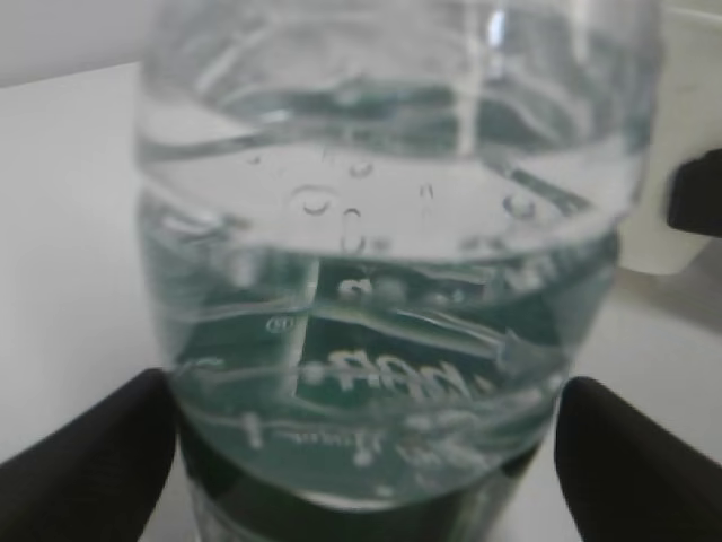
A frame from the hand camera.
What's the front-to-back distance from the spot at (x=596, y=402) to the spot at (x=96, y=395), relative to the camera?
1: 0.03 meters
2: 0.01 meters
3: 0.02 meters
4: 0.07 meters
4
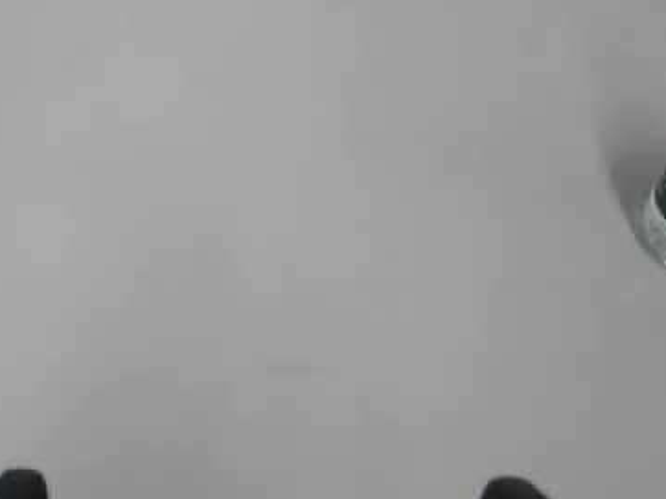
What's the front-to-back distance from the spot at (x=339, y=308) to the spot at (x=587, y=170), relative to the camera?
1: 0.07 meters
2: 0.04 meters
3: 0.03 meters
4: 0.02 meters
1
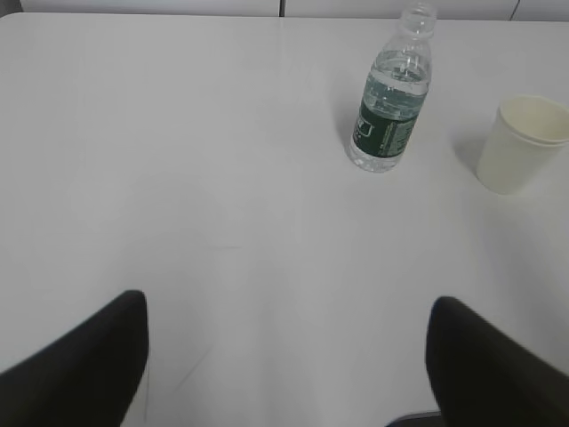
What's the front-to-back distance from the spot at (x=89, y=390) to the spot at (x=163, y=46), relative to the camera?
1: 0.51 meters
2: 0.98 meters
1
